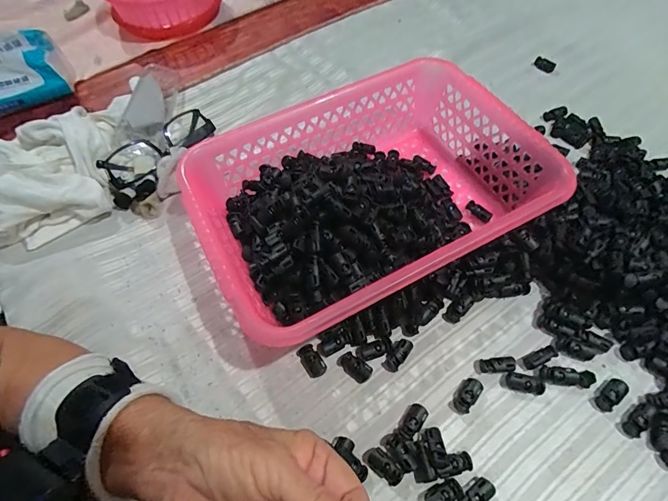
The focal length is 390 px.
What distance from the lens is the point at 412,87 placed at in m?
0.417

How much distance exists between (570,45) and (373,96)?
1.125ft

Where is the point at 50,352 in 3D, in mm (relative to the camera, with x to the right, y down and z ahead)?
(-199, 71, 275)

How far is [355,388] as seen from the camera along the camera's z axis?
318 millimetres

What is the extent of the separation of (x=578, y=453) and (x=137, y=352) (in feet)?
1.182

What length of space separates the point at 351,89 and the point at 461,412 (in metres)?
0.311

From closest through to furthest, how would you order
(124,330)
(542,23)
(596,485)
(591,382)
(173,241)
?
(596,485) → (591,382) → (124,330) → (173,241) → (542,23)

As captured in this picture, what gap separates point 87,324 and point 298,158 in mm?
252

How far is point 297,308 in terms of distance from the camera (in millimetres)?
308

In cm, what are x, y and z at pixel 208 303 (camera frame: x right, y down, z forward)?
(-11.6, 4.9, 36.3)

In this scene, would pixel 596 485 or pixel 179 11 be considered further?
pixel 179 11

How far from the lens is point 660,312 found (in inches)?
12.41

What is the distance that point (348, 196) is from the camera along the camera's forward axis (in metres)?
0.321

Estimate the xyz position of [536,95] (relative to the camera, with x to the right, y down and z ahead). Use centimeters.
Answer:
(25.6, -19.7, 49.4)

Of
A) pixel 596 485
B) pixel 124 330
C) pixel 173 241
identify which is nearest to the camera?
pixel 596 485

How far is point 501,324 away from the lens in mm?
339

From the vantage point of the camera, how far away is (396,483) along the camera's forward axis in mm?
279

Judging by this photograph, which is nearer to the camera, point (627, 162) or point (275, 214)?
point (275, 214)

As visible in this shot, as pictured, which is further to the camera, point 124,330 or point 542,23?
point 542,23

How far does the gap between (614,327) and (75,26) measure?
0.910 m

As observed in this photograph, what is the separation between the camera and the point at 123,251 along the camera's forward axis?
39.6 cm

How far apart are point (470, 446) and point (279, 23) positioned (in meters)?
0.625

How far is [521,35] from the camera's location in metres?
0.557
